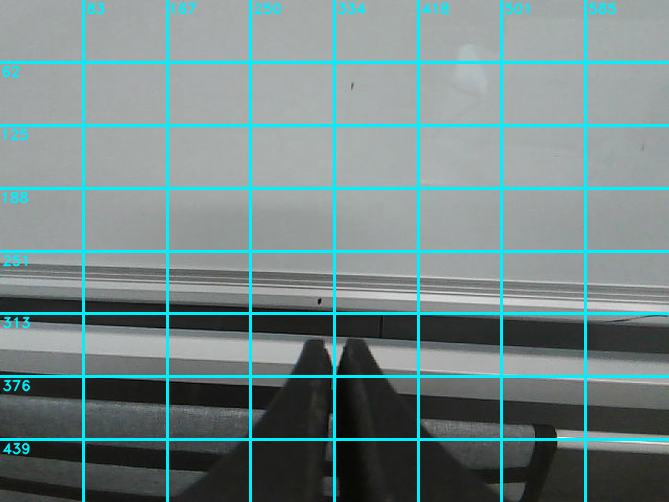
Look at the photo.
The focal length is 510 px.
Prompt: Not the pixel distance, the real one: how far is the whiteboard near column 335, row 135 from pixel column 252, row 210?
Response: 5.4 centimeters

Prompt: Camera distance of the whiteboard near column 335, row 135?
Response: 20.6 centimeters

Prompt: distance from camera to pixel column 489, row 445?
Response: 30.4 centimeters

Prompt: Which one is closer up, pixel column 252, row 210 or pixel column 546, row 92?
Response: pixel column 546, row 92

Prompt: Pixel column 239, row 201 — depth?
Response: 23.0 centimeters

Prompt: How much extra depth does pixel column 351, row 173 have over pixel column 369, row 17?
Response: 3.5 centimeters

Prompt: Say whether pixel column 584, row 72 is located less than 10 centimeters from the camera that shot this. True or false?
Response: false

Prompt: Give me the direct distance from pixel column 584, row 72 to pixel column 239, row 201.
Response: 14.4 centimeters

